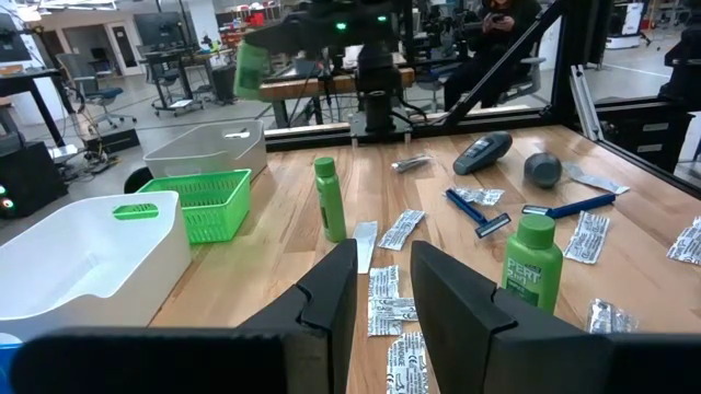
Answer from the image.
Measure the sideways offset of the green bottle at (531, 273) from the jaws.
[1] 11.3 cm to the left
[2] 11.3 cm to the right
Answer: 2
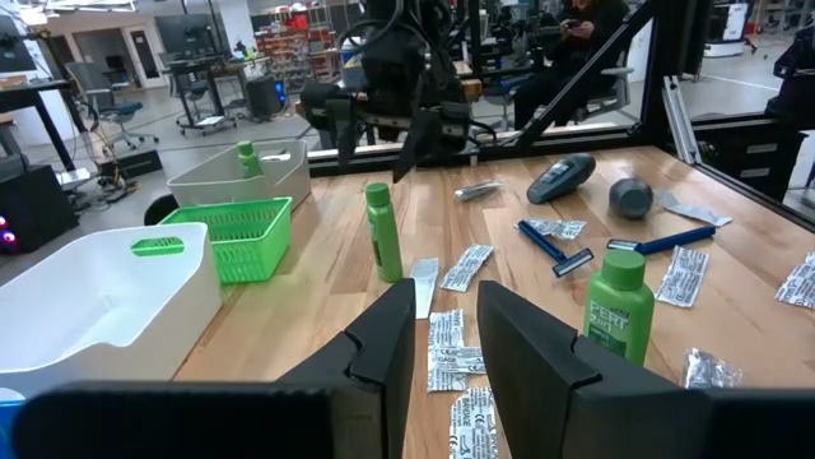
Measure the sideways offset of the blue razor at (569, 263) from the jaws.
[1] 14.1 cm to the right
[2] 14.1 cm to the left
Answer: 1
